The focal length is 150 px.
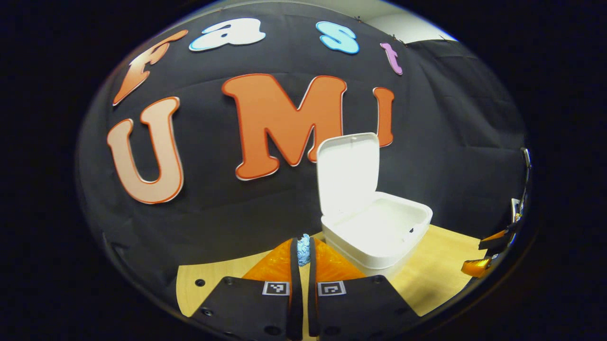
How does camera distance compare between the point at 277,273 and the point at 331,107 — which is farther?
the point at 331,107

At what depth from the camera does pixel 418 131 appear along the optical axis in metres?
0.522

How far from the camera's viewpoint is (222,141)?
0.302 meters

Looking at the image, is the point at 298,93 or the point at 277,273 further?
the point at 298,93

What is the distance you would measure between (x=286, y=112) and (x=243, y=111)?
0.104 m

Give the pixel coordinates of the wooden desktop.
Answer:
(441, 279)

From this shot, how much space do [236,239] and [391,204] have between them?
46.5cm

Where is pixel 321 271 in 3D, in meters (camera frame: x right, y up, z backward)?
(0.011, -0.069, -0.076)

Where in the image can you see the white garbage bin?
(379,237)

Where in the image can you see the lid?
(348, 177)

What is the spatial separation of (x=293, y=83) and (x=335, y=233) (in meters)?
0.403

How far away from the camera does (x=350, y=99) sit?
0.420 m

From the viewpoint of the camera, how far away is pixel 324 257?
0.094m

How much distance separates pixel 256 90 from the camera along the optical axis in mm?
287

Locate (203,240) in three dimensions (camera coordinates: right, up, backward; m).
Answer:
(-0.294, -0.222, -0.332)

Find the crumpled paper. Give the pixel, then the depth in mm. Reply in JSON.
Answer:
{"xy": [304, 250], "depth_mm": 111}

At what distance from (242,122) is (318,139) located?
21.3 cm

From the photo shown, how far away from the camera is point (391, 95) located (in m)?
0.476

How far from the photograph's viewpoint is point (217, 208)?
33.6 centimetres

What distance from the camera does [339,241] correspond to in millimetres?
259

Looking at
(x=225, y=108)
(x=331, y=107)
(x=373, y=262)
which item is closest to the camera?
(x=373, y=262)
